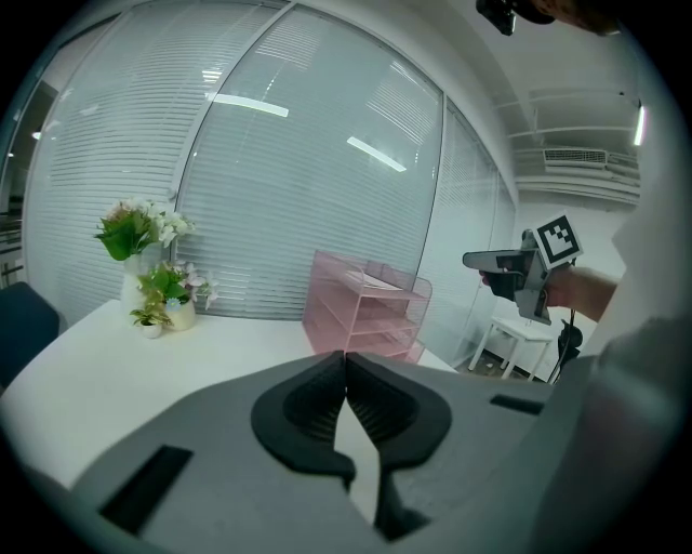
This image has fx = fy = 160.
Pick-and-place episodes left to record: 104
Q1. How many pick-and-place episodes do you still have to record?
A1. 104 episodes

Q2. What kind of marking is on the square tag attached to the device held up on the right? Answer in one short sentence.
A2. It has a black-and-white blocky marker pattern, like a fiducial tag.

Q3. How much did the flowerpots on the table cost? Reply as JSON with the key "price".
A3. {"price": "can't tell from the photo"}

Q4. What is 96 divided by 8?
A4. It's 12.

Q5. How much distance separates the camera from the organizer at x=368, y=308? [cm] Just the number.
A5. 47.3

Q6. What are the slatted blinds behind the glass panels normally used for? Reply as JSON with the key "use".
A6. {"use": "blocking light and giving privacy"}

